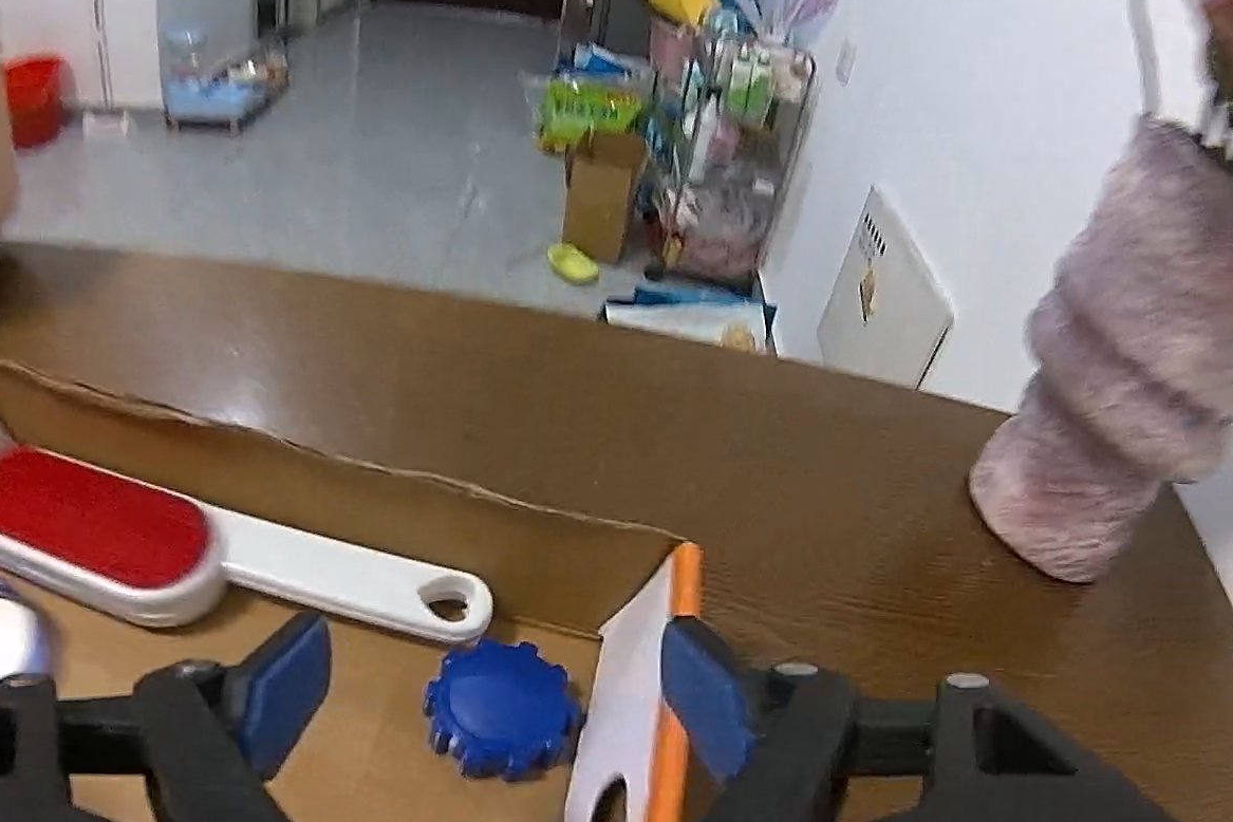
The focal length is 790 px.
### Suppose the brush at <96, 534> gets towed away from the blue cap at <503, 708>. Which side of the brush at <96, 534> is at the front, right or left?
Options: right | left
left

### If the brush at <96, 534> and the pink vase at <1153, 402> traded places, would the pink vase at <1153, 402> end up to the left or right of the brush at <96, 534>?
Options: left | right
left

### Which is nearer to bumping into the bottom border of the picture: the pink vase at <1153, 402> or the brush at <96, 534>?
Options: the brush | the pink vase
the brush

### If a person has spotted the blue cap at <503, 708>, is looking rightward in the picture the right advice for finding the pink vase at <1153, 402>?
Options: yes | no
yes

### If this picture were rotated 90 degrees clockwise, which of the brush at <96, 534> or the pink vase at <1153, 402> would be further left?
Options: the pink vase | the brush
the brush

